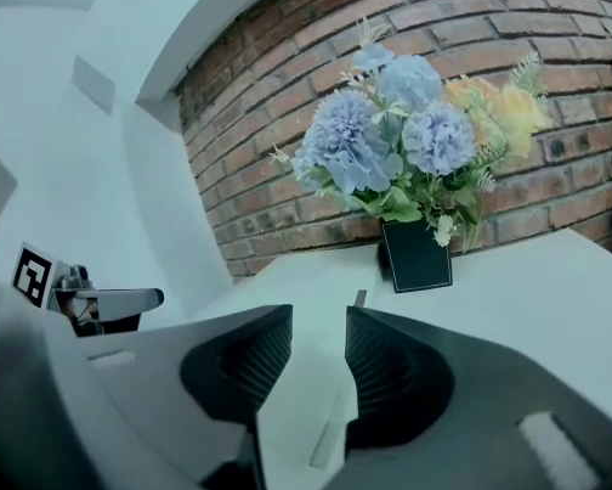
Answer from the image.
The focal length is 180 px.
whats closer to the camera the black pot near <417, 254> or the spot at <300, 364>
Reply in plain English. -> Of the spot at <300, 364> and the black pot near <417, 254>, the one nearer the lens is the spot at <300, 364>.
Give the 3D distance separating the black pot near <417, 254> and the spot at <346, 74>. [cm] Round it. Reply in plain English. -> The black pot near <417, 254> and the spot at <346, 74> sit about 32 centimeters from each other.
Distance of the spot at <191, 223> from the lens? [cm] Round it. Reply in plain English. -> The spot at <191, 223> lies at roughly 53 centimeters from the camera.
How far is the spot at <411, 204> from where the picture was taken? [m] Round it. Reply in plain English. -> In this image, the depth of the spot at <411, 204> is roughly 0.14 meters.
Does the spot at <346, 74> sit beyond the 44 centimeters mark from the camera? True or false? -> False.
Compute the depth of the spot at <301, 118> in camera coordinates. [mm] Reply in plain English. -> From where the picture was taken, the spot at <301, 118> is about 306 millimeters away.
